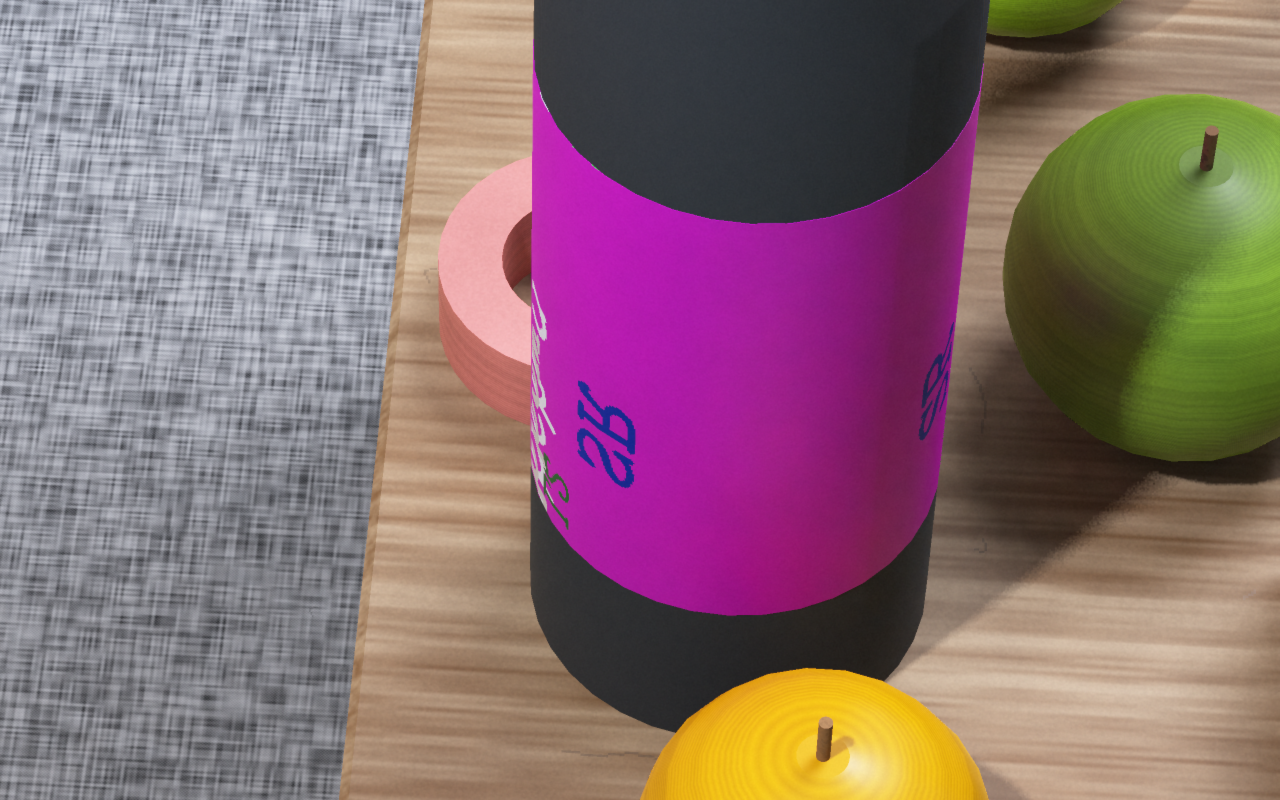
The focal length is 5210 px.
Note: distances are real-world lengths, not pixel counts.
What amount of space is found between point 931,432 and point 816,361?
0.054 m

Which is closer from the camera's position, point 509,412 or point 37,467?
point 509,412

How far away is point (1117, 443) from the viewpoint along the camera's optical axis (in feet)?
3.272

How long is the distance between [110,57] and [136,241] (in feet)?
0.298

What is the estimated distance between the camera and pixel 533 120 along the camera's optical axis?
0.887 m

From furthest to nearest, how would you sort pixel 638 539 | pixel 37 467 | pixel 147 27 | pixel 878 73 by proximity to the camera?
1. pixel 147 27
2. pixel 37 467
3. pixel 638 539
4. pixel 878 73

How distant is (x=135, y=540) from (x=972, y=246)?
80.8cm

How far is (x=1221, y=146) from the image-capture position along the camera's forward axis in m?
0.980

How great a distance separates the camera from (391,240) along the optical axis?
1902mm

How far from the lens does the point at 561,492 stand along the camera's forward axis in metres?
0.942

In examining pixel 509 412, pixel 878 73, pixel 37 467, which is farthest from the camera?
pixel 37 467

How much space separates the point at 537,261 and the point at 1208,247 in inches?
5.41

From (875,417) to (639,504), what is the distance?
47 mm

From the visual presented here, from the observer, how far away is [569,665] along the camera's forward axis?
38.59 inches

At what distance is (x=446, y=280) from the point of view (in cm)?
101.6

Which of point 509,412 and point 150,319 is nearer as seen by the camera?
point 509,412

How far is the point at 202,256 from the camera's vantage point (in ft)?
6.219

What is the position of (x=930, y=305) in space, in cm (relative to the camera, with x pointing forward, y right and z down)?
(89.7, 5.0, -1.6)

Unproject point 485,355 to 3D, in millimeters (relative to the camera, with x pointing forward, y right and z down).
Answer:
(1009, -30, -9)

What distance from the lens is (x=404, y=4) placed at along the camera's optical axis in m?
1.974

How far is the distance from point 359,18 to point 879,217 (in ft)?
3.680

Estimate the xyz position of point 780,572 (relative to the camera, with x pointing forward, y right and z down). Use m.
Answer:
(0.933, 0.025, 0.031)

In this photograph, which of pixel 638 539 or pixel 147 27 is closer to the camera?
pixel 638 539
